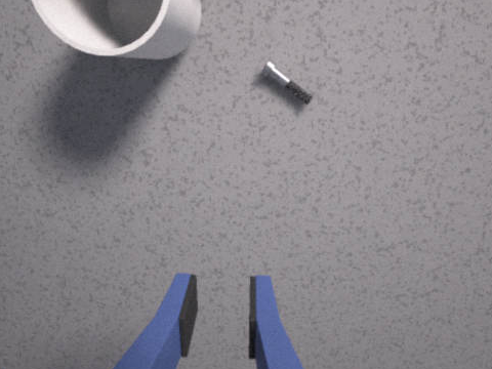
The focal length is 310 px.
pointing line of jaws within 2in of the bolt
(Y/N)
N
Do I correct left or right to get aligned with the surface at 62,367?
left
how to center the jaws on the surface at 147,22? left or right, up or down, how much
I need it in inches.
2.8in to the left, 4.4in up
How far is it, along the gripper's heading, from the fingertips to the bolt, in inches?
5.9in
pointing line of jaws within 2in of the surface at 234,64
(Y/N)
N
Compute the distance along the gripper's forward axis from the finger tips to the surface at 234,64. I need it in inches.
6.3in
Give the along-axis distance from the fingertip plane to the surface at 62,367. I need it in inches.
6.0in
